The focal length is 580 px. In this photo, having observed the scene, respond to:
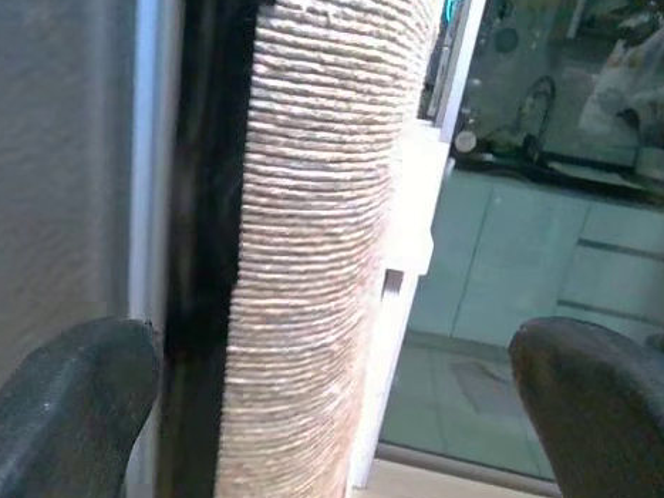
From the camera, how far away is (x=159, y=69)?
9.1 centimetres

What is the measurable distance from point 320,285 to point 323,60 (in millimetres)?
41

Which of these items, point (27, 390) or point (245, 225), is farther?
point (245, 225)

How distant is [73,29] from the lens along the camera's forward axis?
3.74 inches

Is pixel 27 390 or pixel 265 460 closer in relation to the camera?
pixel 27 390

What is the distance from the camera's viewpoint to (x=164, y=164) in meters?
0.095

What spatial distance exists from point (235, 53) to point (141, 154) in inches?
0.90

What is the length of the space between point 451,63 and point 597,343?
953 mm

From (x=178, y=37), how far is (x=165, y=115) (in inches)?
0.47

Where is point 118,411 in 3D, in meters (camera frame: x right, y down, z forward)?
(-0.031, 0.024, 0.081)

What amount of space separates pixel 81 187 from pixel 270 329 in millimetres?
43

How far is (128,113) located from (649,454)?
8.9 cm

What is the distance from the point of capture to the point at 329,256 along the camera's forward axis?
0.109 m

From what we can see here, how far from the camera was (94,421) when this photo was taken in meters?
0.072

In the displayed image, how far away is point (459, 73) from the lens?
0.970 metres

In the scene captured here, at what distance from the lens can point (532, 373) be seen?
0.099 m

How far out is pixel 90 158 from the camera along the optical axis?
0.100m

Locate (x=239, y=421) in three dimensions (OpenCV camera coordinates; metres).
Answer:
(-0.018, 0.035, 0.114)

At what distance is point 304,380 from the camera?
0.118 m

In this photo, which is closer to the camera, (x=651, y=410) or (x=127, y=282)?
(x=651, y=410)

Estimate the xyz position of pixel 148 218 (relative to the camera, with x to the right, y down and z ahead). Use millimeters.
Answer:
(-31, -5, 98)
